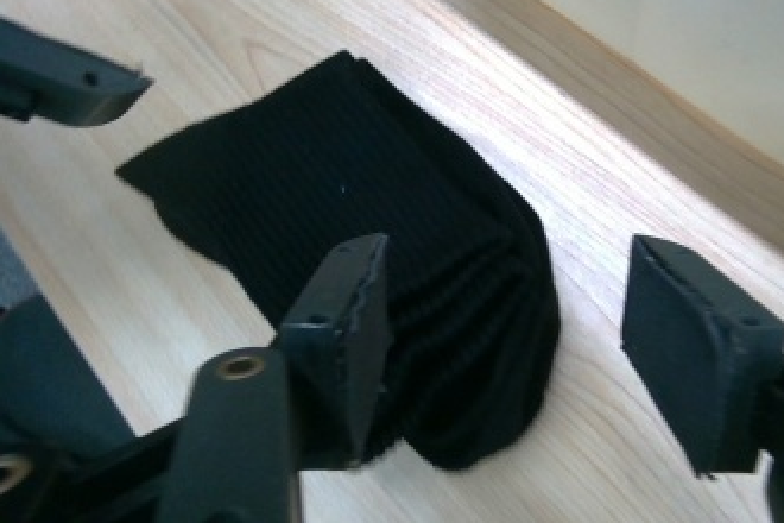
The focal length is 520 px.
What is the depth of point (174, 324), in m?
0.19
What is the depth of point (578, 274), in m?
0.17
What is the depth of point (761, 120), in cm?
14.6
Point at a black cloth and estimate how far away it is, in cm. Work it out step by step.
Pixel: (329, 165)
Opposite edges: (249, 105), (528, 419)
Apparent size = √((528 − 249)² + (419 − 105)²) = 420 px
Actual size ≈ 14.8 cm
Distance from the camera = focal length × actual size ÷ apparent size = 520 × 14.8 ÷ 420 = 18.3 cm
